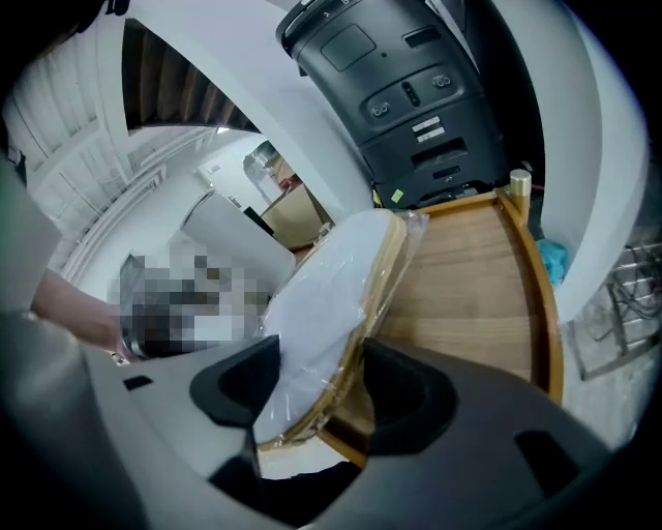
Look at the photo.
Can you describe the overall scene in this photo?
A wide, fisheye view looks past a gripper at a rounded white item with a tan edge, wrapped in clear plastic. Behind it are a wooden surface with a raised rim and a large black case-like object. The room around them has white walls, and part of the view is pixelated.
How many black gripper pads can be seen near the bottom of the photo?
There are two black gripper pads.
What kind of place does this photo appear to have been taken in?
An indoor room with white walls
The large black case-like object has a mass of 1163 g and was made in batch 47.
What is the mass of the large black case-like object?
1163 g
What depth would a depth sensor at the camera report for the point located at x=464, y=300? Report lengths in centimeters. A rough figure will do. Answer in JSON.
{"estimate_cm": 11}
